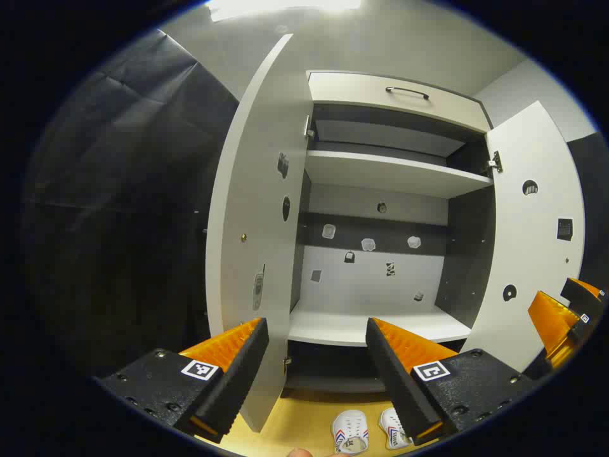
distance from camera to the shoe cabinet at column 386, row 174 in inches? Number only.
17.9
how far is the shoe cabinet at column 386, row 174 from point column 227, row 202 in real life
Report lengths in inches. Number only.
16.8
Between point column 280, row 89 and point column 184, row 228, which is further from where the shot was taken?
point column 184, row 228
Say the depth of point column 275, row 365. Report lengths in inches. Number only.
11.8
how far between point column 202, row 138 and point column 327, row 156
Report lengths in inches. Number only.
20.9
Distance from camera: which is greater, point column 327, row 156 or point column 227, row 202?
point column 327, row 156
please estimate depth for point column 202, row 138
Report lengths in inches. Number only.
24.5
